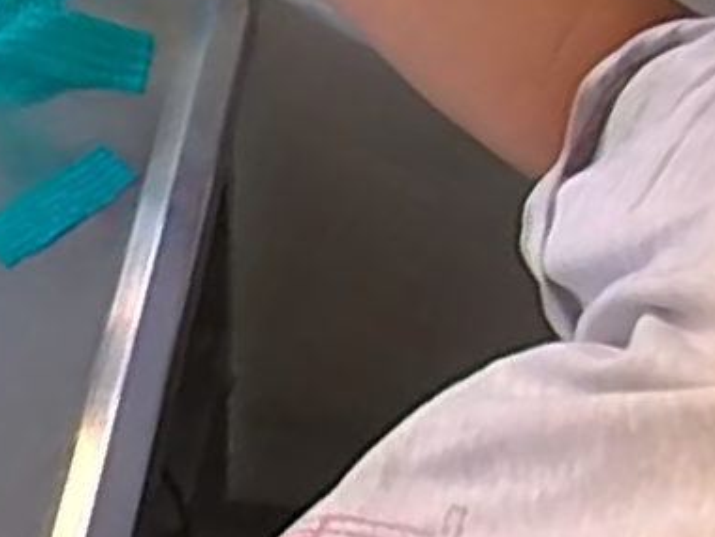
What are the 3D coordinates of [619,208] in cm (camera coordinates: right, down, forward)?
(7.5, -1.7, 36.6)

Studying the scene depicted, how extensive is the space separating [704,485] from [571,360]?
0.06 metres

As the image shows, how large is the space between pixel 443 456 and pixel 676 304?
0.06 metres

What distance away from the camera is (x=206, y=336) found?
100.6 centimetres

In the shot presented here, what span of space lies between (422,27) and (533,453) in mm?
245

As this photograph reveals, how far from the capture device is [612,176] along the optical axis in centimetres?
38.9

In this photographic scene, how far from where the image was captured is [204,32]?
0.72 meters

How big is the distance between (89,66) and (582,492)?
492 millimetres

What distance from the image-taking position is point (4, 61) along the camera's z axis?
67.5 cm

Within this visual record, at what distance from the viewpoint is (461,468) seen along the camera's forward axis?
11.08 inches

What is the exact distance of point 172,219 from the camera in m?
0.64

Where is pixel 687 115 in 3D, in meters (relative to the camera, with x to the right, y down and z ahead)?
(0.096, -0.045, 0.373)

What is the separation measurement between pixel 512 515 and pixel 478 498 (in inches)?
0.43

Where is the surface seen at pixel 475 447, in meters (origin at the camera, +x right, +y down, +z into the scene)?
(0.025, 0.039, 0.281)

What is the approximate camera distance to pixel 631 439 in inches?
9.96

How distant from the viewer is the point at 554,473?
26.5 centimetres

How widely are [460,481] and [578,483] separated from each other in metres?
0.03

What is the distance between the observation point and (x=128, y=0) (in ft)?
2.40
